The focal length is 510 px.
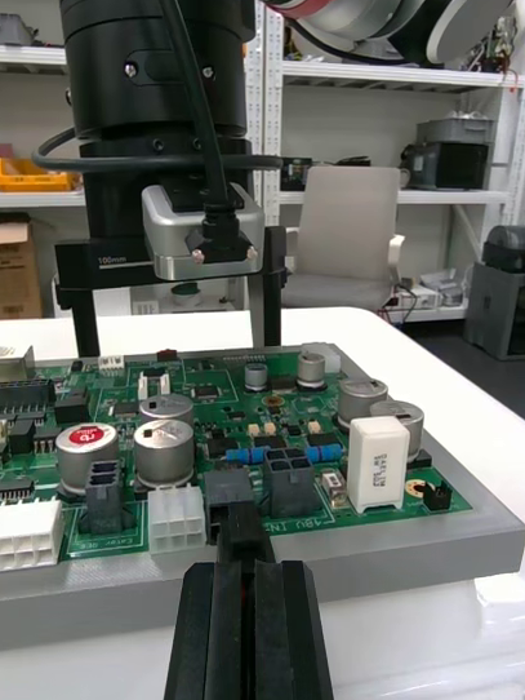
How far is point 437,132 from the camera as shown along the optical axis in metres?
2.74

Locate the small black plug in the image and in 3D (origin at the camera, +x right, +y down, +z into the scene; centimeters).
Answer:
[232,504], at (-0.8, 4.0, 13.2)

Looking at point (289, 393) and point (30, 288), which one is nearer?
point (289, 393)

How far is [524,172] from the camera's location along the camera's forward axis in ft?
9.09

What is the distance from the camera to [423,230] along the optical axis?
3047mm

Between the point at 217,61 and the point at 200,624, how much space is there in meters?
0.24

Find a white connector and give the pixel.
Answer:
[176,521]

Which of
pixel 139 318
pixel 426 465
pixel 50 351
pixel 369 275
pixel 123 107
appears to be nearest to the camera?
pixel 426 465

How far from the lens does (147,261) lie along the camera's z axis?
9.40 inches

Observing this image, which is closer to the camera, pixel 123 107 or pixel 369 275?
pixel 123 107

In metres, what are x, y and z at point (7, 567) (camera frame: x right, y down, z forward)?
(-0.063, 0.054, 0.125)

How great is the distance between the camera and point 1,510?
0.13m

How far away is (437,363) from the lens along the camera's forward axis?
0.68 metres

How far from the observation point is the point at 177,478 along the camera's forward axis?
0.507ft

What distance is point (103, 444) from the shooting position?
0.15 m

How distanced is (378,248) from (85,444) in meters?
2.11

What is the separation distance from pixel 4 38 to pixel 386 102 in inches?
77.85

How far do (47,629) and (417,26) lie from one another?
44.7 centimetres

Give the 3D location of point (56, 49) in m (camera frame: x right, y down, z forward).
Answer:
(-0.861, -1.253, 2.083)
